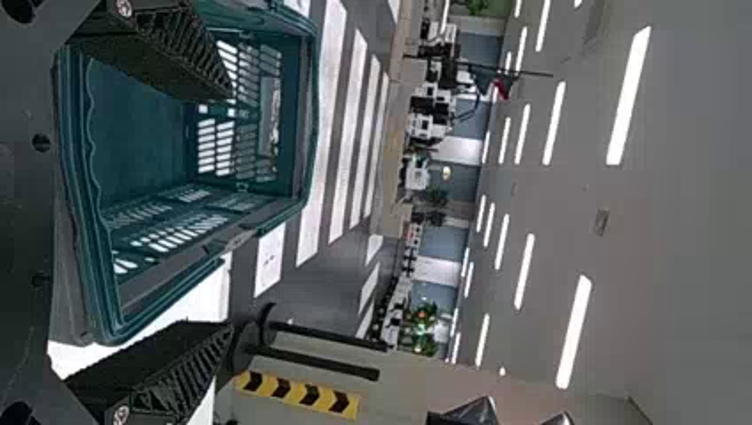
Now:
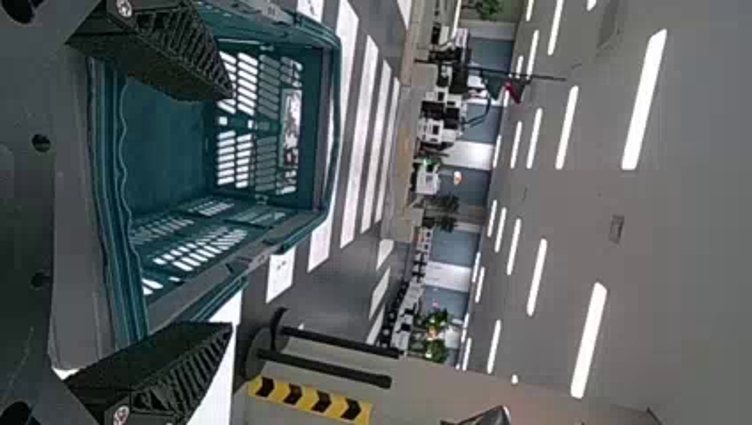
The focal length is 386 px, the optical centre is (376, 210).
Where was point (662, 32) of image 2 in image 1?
[646, 30]
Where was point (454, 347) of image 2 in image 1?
[444, 342]
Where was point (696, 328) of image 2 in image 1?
[675, 319]
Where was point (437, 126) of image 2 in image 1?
[426, 121]
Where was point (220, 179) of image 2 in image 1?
[201, 167]
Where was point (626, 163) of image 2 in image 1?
[611, 159]
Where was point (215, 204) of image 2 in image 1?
[195, 191]
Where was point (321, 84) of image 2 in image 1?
[300, 72]
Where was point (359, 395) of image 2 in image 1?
[347, 388]
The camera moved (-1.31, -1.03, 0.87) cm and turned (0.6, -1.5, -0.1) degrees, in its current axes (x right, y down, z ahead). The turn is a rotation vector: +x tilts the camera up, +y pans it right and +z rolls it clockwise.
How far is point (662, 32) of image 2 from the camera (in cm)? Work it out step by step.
In image 1: (646, 30)
Lens distortion: small
Without the rotation = (646, 30) rotated by (-0.6, 1.5, 0.1) degrees = (660, 32)
Shift in x = 660 - 662 = -2 px, too small to triangulate
Depth ≈ 338.8 cm
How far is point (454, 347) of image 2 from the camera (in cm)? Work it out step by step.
In image 1: (444, 342)
Lens distortion: small
Without the rotation = (444, 342) rotated by (-0.6, 1.5, 0.1) degrees = (455, 347)
Shift in x = 455 - 454 = 1 px, too small to triangulate
Depth ≈ 1263.9 cm
